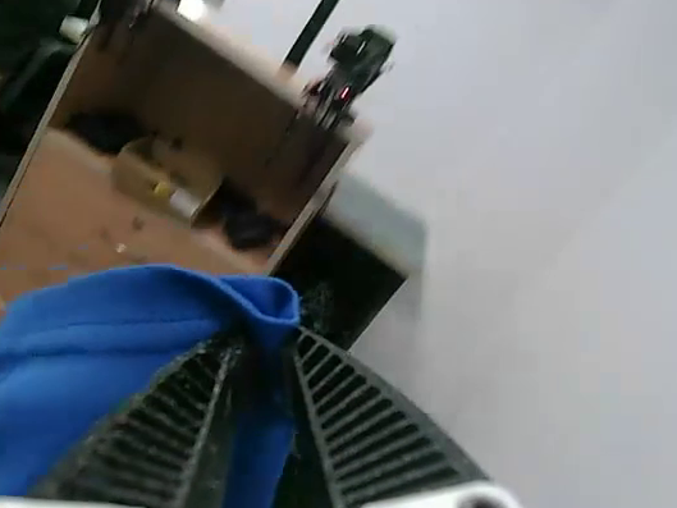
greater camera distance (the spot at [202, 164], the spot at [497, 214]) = The spot at [497, 214].
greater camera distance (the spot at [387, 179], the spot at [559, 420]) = The spot at [387, 179].
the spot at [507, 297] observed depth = 1.34 meters.
